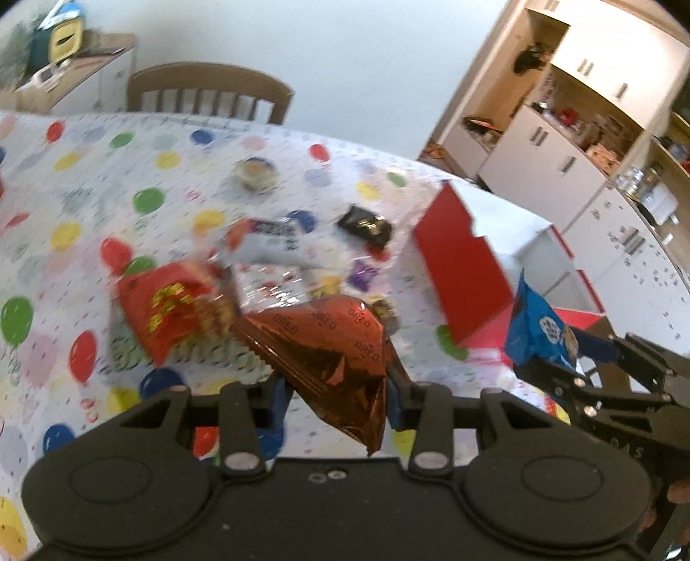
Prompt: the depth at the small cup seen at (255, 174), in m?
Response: I'd say 0.395 metres.

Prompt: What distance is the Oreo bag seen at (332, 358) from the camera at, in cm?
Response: Around 12.7 centimetres.

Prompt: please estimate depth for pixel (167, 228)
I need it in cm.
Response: 32.5 centimetres.

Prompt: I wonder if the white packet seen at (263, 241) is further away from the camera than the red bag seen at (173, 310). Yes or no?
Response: Yes.

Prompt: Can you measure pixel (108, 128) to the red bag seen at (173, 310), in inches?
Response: ~17.3 inches

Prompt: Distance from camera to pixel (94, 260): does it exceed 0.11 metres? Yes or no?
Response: Yes.

